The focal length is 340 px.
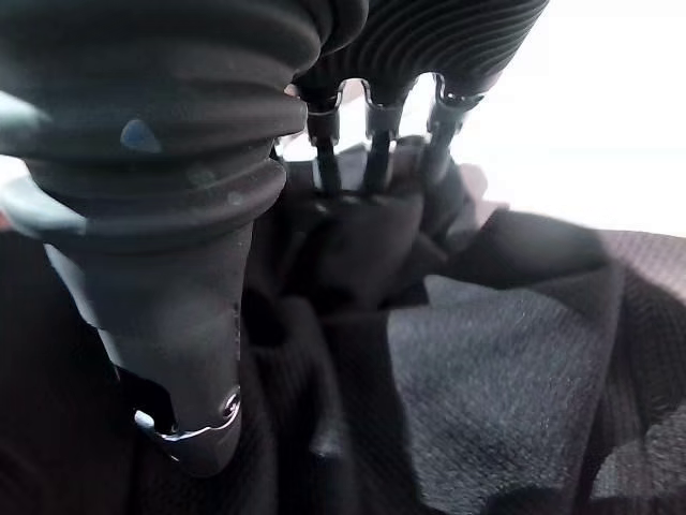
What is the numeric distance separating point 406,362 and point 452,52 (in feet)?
0.260

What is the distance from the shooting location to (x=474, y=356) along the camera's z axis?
8.7 centimetres

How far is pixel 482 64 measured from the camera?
0.294ft

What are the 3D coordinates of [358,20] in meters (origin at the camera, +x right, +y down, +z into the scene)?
(0.005, -0.045, 0.061)

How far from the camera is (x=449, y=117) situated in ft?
0.403

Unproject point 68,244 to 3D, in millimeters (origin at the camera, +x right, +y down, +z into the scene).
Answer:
(-40, -5, 52)

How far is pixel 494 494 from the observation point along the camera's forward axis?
7.4 cm

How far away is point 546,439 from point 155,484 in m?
0.088

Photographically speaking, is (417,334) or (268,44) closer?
(268,44)

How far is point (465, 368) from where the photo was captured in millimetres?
86

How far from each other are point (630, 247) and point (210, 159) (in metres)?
0.134

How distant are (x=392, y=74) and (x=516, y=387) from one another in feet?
0.289

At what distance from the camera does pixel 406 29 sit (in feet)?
0.252

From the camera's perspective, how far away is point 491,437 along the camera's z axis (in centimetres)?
7.7

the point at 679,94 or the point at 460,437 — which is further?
the point at 679,94

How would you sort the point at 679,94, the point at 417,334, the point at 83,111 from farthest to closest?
the point at 679,94 → the point at 417,334 → the point at 83,111

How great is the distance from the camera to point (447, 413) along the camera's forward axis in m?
0.082

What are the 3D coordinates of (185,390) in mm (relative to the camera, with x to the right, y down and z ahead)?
(-26, 21, 63)

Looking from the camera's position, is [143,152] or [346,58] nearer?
[143,152]

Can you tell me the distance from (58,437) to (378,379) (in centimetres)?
7.9

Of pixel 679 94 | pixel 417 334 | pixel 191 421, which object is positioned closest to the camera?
pixel 191 421

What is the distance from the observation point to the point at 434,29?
77 mm

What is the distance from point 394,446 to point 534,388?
3.6 centimetres
